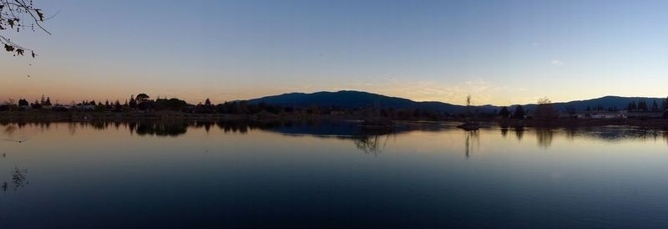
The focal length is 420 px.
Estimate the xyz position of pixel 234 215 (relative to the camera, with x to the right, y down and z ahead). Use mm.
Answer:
(-2194, 2212, 9125)

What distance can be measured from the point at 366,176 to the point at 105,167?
9983 millimetres

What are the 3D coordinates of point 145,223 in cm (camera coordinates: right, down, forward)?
(-382, 221, 842)

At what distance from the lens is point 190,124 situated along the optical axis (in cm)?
5959

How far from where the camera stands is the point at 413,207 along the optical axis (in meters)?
10.1

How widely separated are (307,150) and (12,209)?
15296mm

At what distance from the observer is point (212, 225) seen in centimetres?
839

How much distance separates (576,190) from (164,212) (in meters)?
11.7

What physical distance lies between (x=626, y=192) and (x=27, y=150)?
26033 mm

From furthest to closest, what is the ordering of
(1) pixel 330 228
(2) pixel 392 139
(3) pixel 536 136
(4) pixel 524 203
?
(3) pixel 536 136 > (2) pixel 392 139 > (4) pixel 524 203 > (1) pixel 330 228

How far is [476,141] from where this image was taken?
3325 centimetres

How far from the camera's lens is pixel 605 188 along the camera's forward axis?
43.4 feet

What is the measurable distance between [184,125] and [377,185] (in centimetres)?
4797

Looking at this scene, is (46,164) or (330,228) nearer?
(330,228)

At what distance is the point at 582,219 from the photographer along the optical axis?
9.27 meters

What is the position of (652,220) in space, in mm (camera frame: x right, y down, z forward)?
(7244, 2402, 9438)

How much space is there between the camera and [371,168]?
16.7 m

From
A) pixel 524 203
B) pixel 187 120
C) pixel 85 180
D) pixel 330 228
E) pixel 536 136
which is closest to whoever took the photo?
pixel 330 228

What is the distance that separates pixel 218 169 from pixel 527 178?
11.4 metres

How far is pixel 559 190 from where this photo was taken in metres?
12.6

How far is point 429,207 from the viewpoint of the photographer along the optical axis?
33.3ft

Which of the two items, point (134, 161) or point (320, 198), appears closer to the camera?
point (320, 198)

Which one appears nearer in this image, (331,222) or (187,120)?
(331,222)
